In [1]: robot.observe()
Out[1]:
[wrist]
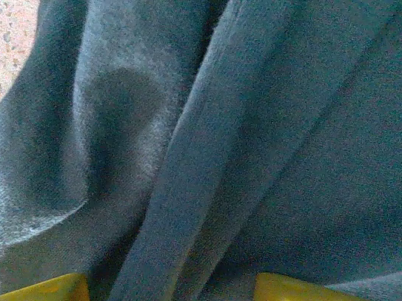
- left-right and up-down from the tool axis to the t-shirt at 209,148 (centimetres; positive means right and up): (1.0, 4.7)
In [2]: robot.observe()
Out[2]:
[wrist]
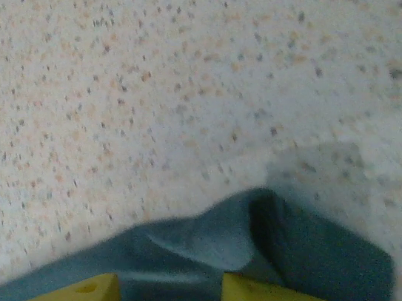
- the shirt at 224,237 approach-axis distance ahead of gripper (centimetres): 0.6
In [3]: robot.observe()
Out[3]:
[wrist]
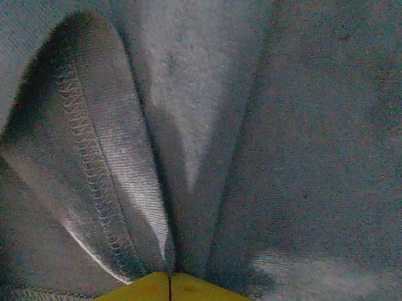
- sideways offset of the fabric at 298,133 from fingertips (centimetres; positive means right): 3.7
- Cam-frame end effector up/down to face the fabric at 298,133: up
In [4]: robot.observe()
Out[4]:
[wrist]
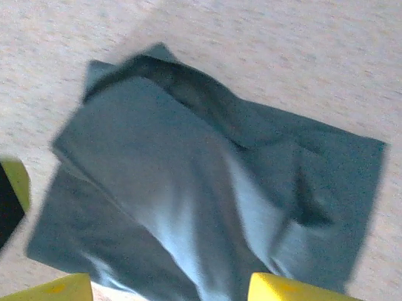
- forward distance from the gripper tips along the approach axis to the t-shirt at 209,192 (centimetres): 13.1
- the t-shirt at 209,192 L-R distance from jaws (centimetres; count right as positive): 3.2
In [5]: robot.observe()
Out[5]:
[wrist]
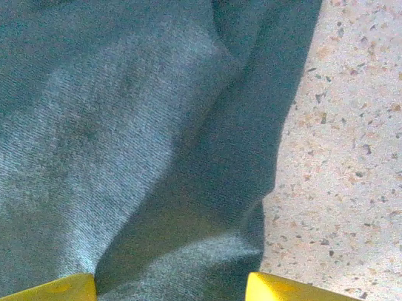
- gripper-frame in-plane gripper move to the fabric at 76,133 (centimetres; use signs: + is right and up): (-3.1, 4.3)
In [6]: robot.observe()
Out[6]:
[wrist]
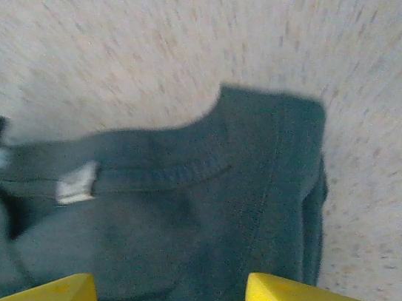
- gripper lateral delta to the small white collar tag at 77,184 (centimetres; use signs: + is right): -4.5
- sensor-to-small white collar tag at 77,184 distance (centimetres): 14.2
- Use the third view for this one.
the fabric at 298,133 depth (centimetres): 8.3
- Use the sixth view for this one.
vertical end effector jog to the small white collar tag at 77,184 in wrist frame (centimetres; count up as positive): 0.8
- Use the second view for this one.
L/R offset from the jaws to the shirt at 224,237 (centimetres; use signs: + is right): 1.7
